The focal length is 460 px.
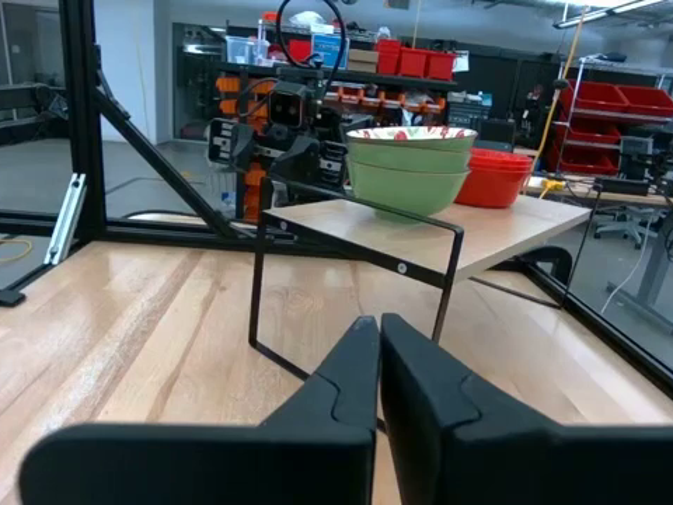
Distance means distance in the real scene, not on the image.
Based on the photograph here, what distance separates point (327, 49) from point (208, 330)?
2064 mm

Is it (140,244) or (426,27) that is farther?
(426,27)

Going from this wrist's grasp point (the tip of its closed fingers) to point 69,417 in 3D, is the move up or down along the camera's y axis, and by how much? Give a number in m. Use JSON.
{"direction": "down", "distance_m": 0.110}

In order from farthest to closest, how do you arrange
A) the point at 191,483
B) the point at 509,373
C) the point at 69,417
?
the point at 509,373
the point at 69,417
the point at 191,483

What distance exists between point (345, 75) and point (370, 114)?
22.4cm

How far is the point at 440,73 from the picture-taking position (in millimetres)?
2215

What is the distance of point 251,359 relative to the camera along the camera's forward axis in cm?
45.4

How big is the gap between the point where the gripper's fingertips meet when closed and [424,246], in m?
0.273

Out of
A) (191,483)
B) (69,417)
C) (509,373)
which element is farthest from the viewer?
(509,373)

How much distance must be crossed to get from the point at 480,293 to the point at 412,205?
13.03 inches

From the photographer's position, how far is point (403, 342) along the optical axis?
88mm

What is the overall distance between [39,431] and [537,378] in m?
0.457

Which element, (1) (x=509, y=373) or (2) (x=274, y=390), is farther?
(1) (x=509, y=373)

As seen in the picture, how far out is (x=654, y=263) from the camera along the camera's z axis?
274.6cm

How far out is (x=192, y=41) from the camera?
15.301 ft

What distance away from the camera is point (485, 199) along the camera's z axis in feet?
1.772

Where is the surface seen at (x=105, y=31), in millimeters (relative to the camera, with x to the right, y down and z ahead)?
(-2368, -2264, 4575)

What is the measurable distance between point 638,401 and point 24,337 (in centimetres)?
61.7

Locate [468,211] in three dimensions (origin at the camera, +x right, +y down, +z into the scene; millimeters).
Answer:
(152, -48, 523)

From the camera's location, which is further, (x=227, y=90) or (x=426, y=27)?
(x=426, y=27)

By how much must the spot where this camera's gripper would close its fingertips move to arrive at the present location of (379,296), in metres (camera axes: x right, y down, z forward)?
(0.051, 0.043, 0.533)

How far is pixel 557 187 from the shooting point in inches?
90.39

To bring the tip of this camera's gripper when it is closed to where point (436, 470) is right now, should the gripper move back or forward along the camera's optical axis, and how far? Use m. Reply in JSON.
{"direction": "back", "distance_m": 0.045}

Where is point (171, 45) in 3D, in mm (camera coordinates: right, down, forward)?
(-1715, -2149, 4662)

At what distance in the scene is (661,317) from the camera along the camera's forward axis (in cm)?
266.9

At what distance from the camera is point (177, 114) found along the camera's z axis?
4799 millimetres

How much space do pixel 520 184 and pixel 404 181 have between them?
22.5 centimetres
